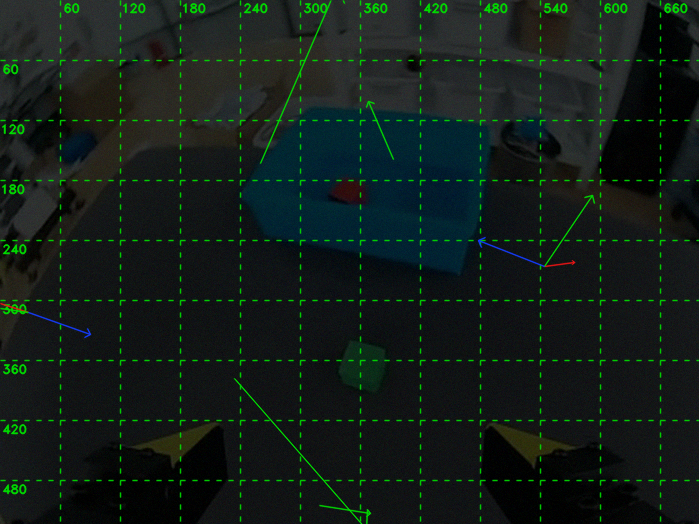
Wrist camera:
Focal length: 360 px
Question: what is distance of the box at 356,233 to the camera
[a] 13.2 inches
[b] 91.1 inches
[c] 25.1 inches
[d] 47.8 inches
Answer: [a] 13.2 inches

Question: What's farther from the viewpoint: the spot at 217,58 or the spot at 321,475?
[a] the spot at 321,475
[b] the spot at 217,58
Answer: [b] the spot at 217,58

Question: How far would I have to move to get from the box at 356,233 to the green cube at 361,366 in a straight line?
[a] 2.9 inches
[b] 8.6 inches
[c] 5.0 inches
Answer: [c] 5.0 inches

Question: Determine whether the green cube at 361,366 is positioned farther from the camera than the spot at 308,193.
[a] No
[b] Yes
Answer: [a] No

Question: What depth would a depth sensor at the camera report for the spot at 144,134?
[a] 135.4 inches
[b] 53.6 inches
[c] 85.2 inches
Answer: [c] 85.2 inches

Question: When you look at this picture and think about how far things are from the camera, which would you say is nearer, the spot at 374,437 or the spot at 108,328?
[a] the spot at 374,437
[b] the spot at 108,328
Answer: [a] the spot at 374,437

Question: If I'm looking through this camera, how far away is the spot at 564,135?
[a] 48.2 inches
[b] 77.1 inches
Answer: [a] 48.2 inches

